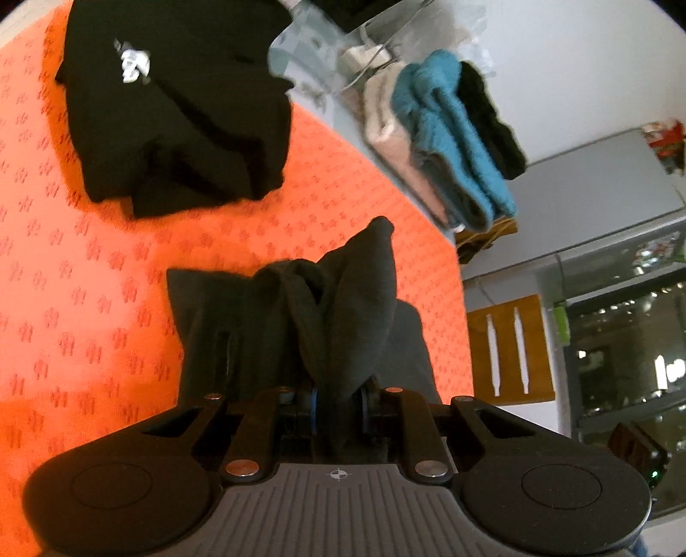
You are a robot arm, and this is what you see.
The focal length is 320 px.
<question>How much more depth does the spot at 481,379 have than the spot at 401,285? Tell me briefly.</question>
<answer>Roughly 67.9 cm.</answer>
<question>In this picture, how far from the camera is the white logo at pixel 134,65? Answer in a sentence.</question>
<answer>That's 14.4 cm.</answer>
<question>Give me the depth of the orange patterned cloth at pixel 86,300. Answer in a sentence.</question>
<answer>It's 14.5 cm away.</answer>
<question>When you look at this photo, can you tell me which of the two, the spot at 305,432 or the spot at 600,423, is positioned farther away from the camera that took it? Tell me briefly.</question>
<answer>Looks like the spot at 600,423.</answer>
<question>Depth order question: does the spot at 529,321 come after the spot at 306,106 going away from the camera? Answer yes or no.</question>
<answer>Yes</answer>
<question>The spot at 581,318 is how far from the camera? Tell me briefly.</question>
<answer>Somewhere near 149.7 cm.</answer>
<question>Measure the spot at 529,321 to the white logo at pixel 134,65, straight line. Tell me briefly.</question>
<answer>Close to 130.3 cm.</answer>
